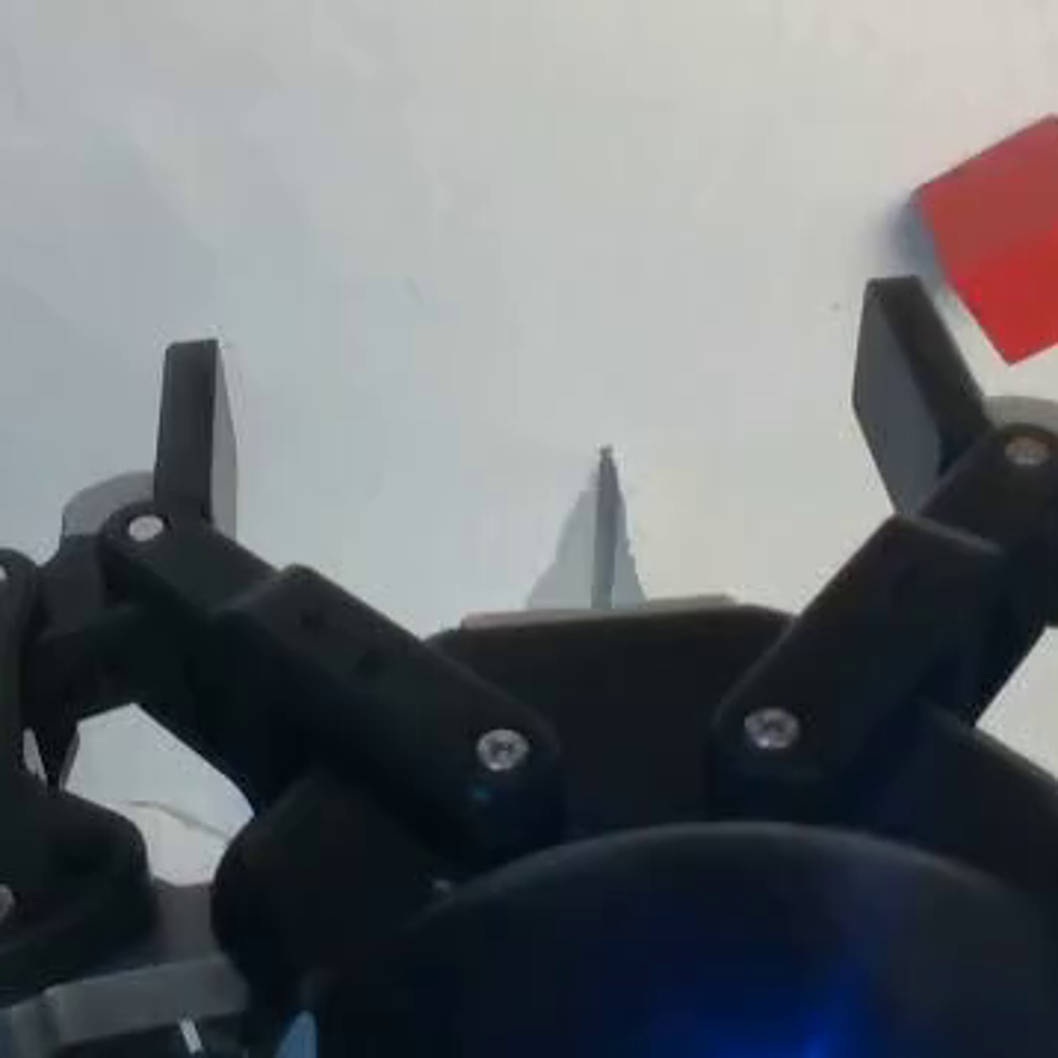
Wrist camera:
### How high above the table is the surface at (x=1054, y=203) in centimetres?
4.2 cm

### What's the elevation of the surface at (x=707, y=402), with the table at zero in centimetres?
0.0 cm

